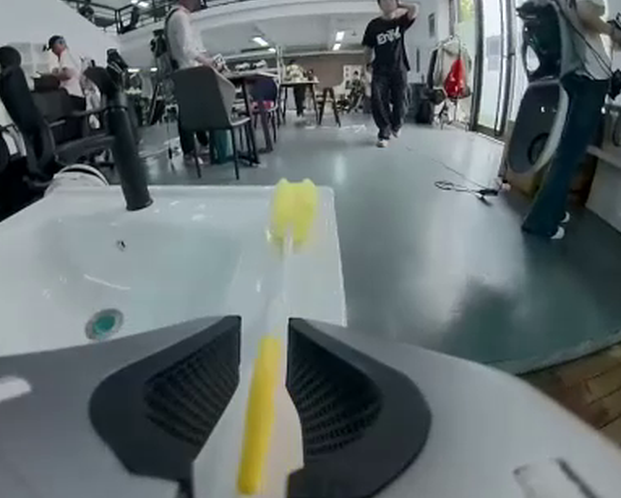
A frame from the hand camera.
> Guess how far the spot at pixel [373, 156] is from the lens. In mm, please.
Estimated at 2267 millimetres.
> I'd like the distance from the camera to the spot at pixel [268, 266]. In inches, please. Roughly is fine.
Maybe 9 inches.
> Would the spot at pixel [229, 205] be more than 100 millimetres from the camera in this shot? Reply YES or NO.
YES
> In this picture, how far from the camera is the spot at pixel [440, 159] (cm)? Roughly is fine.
Its depth is about 221 centimetres.
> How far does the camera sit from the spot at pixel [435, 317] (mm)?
Roughly 836 millimetres from the viewpoint.
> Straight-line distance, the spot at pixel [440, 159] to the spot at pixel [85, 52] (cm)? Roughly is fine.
It's about 540 centimetres.
